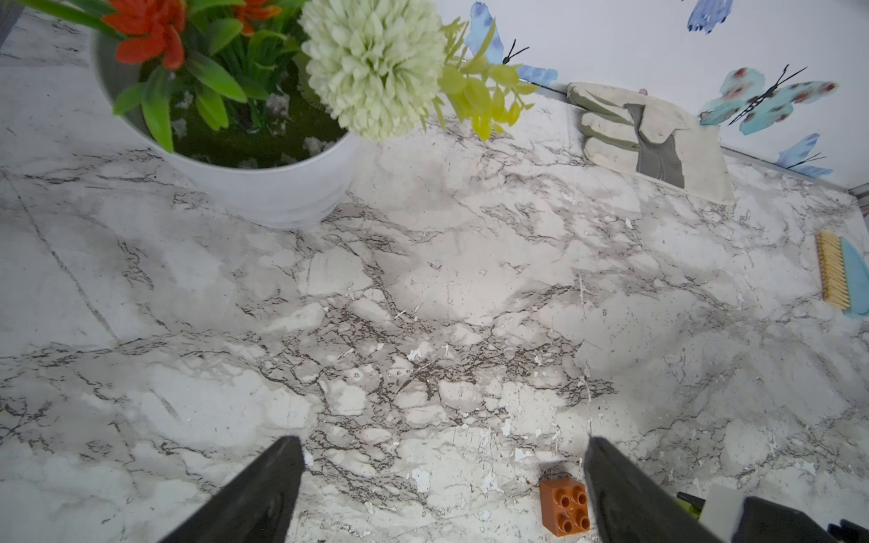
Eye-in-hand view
What lateral offset do the fingertips have to make up to be aligned with the white flower pot at <263, 188>? Reply in plain English. -> Laterally, the white flower pot at <263, 188> lies away from the gripper tips by 9.2cm left.
Along the line the hand is pointing, how far ahead of the fingertips does the white flower pot at <263, 188> lie? Reply in plain English. -> The forward distance from the fingertips along the tool axis to the white flower pot at <263, 188> is 10.0cm.
The white flower pot at <263, 188> - up or down from the gripper axis in the wrist image? Reply in plain English. -> In this camera frame, the fingers aim at the white flower pot at <263, 188> once they move up.
